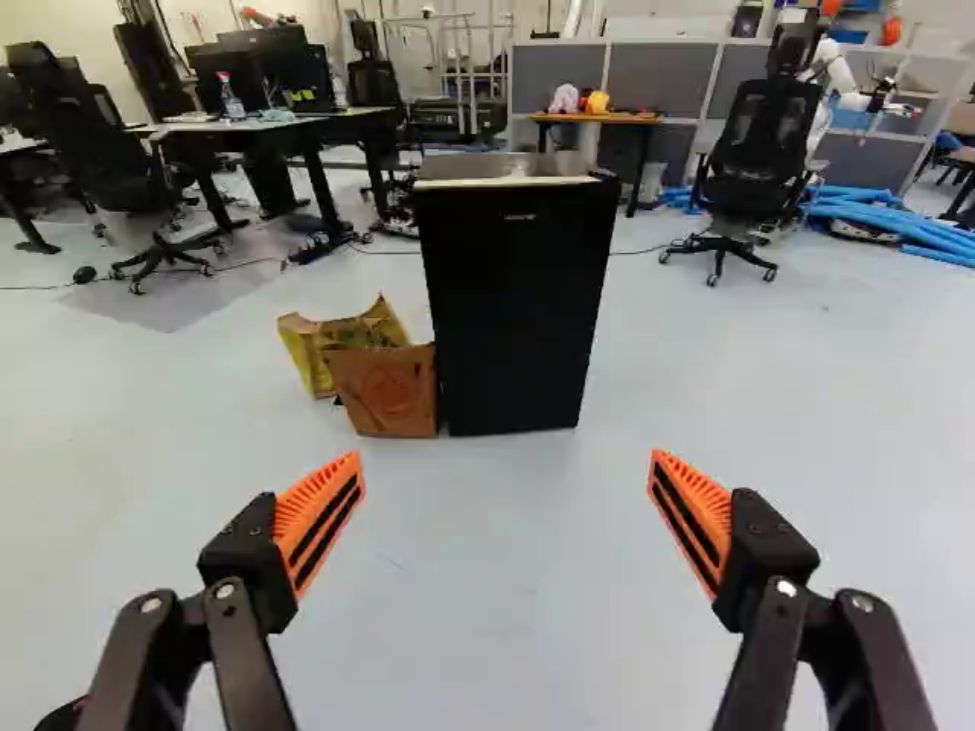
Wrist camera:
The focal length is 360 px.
Depth to the closed fridge, please. Give it in inches. Roughly is fine. Write numbers in words.
thirty-seven inches

How wide is the closed fridge from the gripper's point of view in inches? Roughly is fine. Write numbers in words.
seventeen inches

